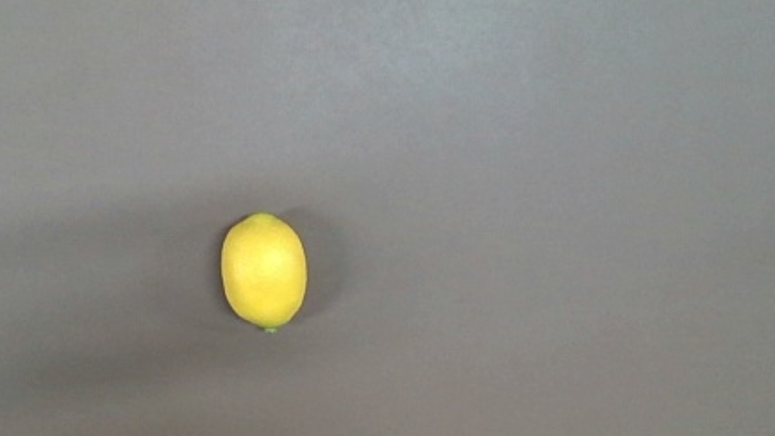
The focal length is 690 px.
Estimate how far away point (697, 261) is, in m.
0.55
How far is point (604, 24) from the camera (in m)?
0.50
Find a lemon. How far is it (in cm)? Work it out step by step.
Location: (261, 254)
Edges: (264, 213), (264, 327)
Size in the image = 327 - 213 = 114 px
Real size: about 8.7 cm
Depth = focal length * real size / size in the image = 690 * 8.7 / 114 = 52.7 cm
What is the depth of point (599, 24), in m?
0.50
